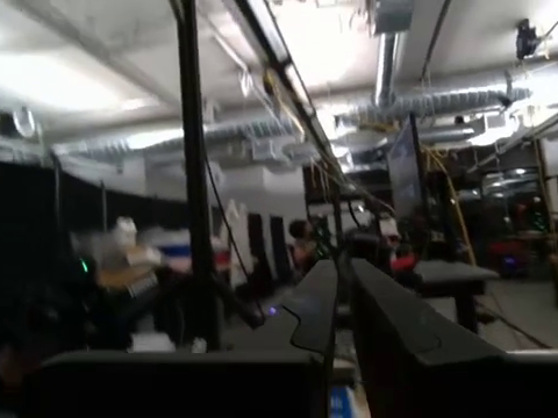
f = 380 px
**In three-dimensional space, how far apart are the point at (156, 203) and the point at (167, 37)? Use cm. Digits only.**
133

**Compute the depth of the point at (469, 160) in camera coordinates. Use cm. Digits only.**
505

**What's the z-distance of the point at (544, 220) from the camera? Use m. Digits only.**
4.64

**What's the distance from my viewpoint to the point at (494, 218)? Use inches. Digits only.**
190

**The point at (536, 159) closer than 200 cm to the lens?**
no

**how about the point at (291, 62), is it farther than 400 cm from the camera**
no

